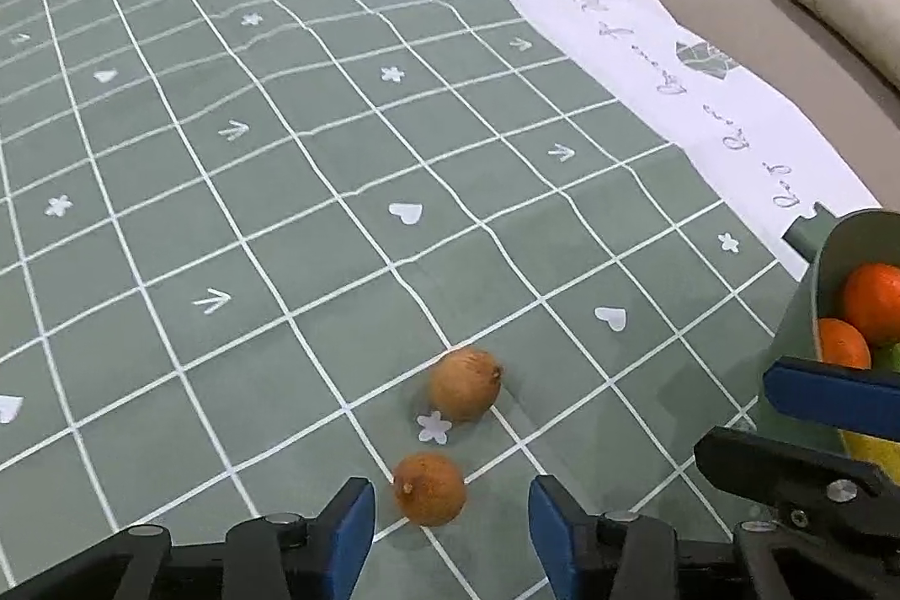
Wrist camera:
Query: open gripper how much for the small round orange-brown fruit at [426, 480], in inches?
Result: Around 0.9 inches
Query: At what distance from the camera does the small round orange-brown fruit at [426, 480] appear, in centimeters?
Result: Around 20.6 centimeters
